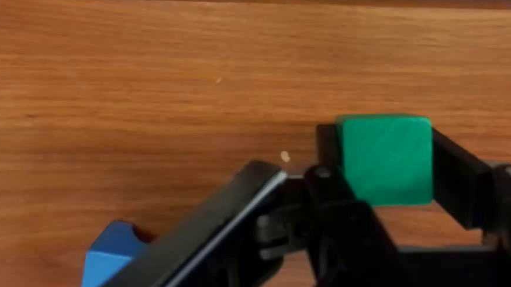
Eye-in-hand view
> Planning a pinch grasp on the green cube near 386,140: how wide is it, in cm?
3.0 cm
